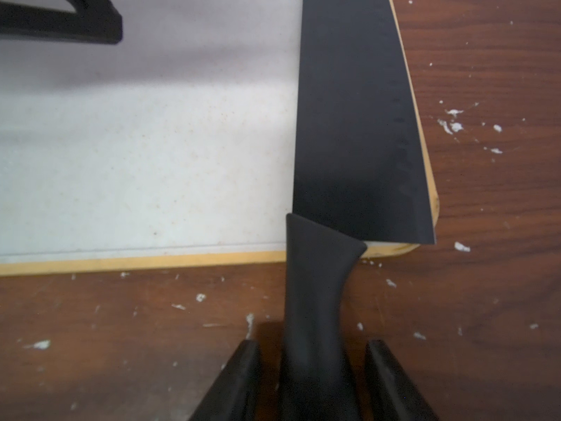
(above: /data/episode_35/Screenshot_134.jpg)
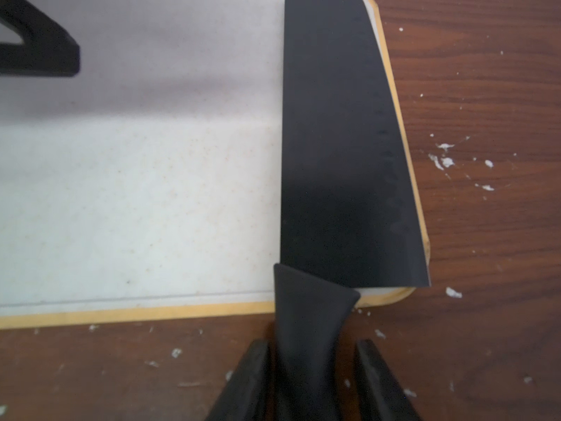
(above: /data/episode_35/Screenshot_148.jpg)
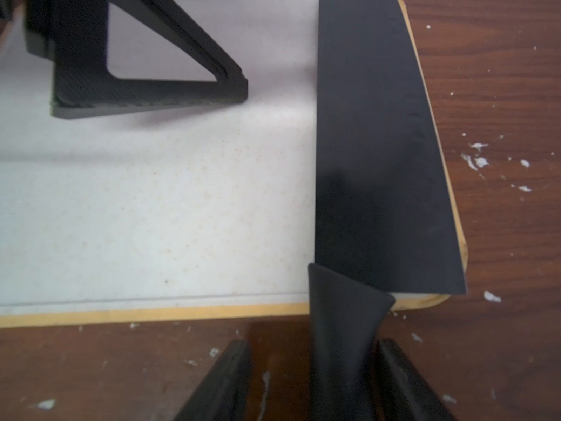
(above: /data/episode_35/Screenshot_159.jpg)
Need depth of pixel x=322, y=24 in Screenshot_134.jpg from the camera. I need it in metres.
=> Estimated at 0.16 meters.
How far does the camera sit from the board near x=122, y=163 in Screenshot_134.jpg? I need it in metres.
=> That's 0.14 meters.
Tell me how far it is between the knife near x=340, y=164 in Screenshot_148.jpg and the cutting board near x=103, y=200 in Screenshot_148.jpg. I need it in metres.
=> My estimate is 0.12 meters.
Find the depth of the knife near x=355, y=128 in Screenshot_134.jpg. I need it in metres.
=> It's 0.13 meters away.
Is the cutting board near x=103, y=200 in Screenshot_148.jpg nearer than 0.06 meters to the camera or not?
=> No.
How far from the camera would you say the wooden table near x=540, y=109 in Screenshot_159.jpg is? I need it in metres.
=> Approximately 0.13 meters.
